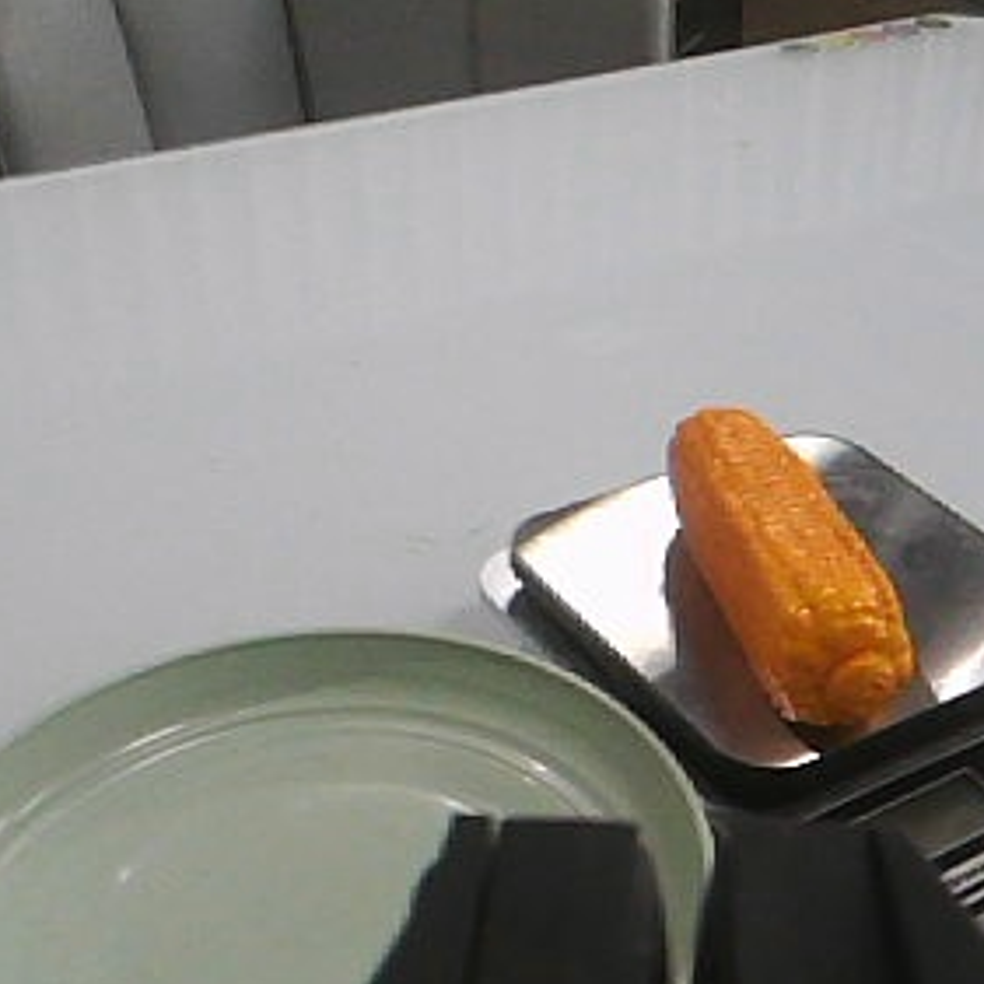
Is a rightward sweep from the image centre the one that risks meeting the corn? yes
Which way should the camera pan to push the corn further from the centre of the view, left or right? left
